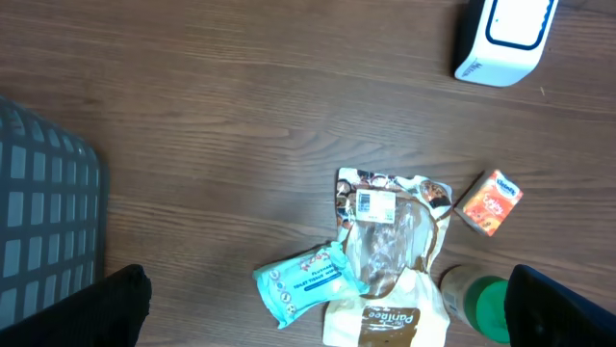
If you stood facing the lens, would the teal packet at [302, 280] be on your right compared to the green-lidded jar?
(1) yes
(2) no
1
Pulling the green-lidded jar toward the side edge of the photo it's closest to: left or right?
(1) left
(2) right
2
